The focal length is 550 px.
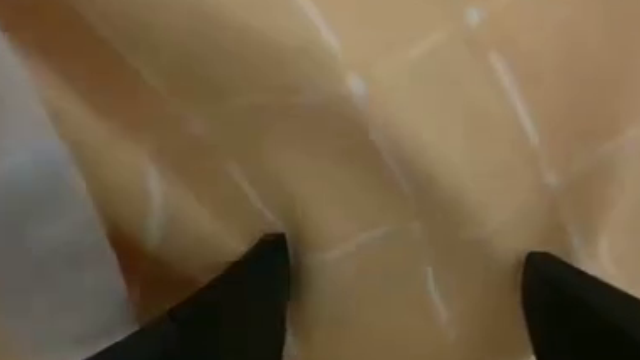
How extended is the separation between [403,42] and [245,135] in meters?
0.033

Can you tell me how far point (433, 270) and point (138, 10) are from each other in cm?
7.1

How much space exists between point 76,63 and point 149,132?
0.016m

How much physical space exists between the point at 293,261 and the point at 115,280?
3.1 centimetres

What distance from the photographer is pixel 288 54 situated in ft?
0.296

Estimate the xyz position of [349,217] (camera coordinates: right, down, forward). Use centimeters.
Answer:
(0.6, 0.7, 10.3)

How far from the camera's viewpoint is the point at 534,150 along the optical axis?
4.15 inches

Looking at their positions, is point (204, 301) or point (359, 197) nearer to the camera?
point (204, 301)

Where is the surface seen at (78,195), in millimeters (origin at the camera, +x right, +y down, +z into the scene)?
(-39, 3, 91)

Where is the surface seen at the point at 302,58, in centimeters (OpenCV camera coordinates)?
(-0.3, -2.0, 9.1)

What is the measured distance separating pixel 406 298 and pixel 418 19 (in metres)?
0.054

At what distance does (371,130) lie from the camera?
0.315 ft

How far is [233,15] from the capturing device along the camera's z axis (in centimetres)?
8.7

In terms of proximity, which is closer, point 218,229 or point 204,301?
point 204,301

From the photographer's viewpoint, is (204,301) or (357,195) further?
(357,195)

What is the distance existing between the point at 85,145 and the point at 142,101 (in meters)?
0.012

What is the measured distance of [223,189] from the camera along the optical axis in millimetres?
101

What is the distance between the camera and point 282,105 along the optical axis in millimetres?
95

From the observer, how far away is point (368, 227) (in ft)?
0.342

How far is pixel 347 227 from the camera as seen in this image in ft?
0.340

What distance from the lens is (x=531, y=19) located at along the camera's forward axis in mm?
101
